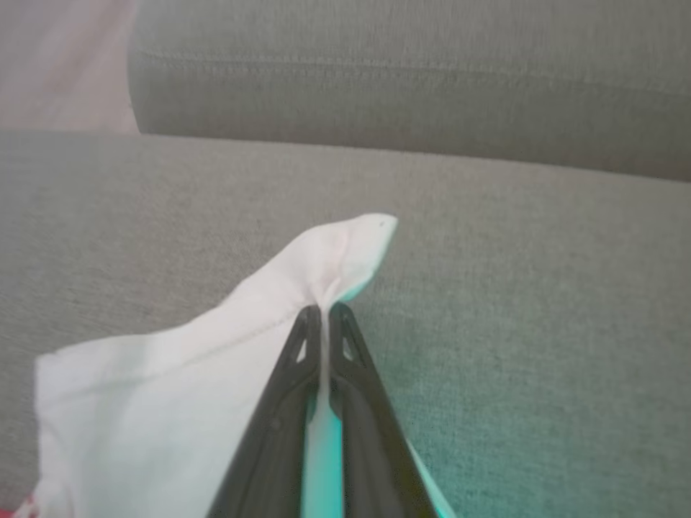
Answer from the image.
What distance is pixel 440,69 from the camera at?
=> approximately 10.1 inches
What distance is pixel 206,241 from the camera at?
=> approximately 5.9 inches
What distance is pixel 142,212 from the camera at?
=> approximately 6.4 inches
